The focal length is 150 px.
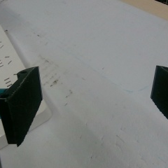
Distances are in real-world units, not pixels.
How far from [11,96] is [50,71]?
0.189 metres

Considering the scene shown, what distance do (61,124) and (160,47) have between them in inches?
8.78

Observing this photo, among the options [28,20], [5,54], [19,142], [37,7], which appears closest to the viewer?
[19,142]

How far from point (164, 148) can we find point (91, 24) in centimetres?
26.3

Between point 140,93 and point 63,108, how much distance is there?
4.64 inches

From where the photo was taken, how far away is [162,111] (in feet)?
0.324

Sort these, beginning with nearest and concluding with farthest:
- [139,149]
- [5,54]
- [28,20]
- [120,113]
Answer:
[139,149]
[120,113]
[5,54]
[28,20]

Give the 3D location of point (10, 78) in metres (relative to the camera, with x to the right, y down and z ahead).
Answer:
(-0.106, -0.008, 0.219)

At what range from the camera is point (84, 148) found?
19.3cm

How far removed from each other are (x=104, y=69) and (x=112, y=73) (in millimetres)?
14

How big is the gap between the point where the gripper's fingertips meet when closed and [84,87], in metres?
0.128

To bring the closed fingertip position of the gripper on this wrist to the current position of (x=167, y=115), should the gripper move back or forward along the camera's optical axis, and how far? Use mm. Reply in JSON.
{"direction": "back", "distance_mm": 18}

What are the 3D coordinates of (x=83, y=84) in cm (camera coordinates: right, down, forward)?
(-0.2, 0.2, 24.3)

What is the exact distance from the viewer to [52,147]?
0.195 m

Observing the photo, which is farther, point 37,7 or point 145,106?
point 37,7

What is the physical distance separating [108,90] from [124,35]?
0.131 metres

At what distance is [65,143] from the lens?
0.646 feet

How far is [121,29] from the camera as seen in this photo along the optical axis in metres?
0.312

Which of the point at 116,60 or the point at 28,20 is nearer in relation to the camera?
the point at 116,60

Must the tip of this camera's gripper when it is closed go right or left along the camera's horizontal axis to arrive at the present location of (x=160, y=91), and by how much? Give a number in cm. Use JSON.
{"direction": "right", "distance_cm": 4.1}

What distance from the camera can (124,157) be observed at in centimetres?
18.5

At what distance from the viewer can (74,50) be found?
0.285 metres

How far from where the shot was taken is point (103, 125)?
207 millimetres

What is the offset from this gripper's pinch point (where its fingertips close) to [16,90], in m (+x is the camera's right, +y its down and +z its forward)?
(-0.044, -0.003, -0.033)

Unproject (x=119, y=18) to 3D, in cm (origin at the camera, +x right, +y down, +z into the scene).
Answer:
(7.7, -14.2, 33.0)

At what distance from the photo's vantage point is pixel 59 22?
0.331 meters
